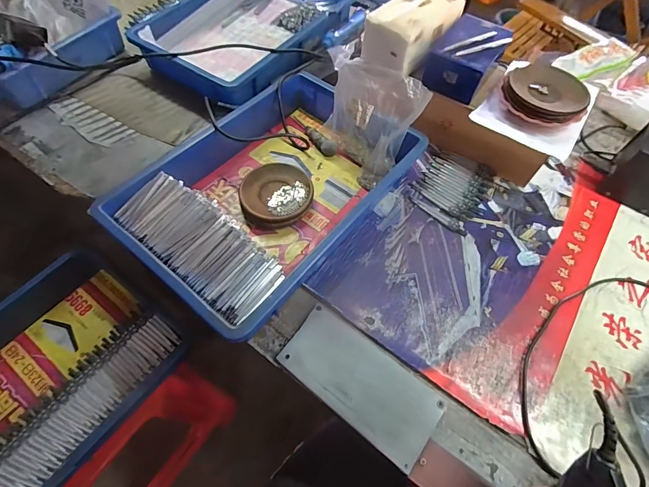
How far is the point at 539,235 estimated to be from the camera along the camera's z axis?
1.852ft

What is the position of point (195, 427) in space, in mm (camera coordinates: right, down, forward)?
(-297, 422, 811)

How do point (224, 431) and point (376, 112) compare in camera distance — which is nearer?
point (376, 112)

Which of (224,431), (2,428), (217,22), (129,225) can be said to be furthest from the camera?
(224,431)

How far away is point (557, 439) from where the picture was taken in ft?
1.346

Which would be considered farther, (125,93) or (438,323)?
(125,93)

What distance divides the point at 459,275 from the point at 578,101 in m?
0.316

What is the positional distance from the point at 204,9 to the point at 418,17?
0.510 metres

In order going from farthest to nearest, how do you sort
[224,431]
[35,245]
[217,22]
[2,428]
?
1. [35,245]
2. [224,431]
3. [217,22]
4. [2,428]

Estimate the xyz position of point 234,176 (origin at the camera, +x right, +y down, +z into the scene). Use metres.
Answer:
(-0.154, -0.114, 0.606)

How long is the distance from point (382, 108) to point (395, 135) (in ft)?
0.153

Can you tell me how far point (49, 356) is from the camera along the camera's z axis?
0.606 m

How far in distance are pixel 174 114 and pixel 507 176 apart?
24.72 inches

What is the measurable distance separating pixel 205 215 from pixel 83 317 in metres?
0.350

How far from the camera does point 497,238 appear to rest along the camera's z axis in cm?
56.3

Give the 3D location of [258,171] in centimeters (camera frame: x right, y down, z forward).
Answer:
(-10.9, -12.0, 58.5)

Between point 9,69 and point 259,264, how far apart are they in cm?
58.4

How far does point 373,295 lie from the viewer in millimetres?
504

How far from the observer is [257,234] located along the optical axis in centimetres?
54.5

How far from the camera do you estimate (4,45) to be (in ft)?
2.109

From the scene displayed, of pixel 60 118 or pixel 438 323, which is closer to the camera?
pixel 438 323

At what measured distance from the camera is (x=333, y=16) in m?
0.750

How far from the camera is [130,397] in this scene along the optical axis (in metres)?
0.508
